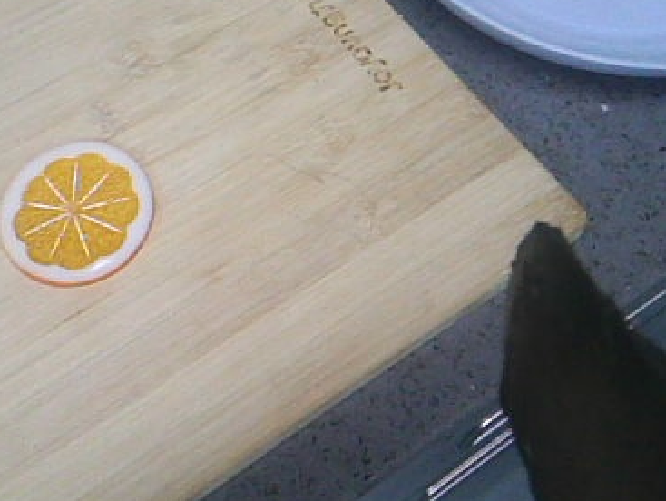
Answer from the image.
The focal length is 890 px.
Q: Relative to the camera, is pixel <554, 158> farther off than pixel <120, 445>? True or false?
A: True.
Q: What depth does the camera see pixel <507, 231> at? Use inches. Tell me briefly.
A: I'd say 13.1 in.
Q: So how far away from us is pixel <42, 189> in this picture? Use inches. Tell me briefly.
A: About 12.8 in.
Q: Distance, pixel <596, 311> to pixel <554, 158>? Use inches. Tell me briefly.
A: Around 10.7 in.
Q: Estimate the camera's range to pixel <596, 405>. Use inches. Tell me briefly.
A: It's 3.9 in away.
Q: For this image, is the camera closer to pixel <596, 311> or not, when compared with pixel <11, 51>? True or false?
A: True.
Q: Find the real distance, not the image one, between pixel <42, 189> and pixel <120, 445>. Use inches. Tell me briefly.
A: About 3.9 in.
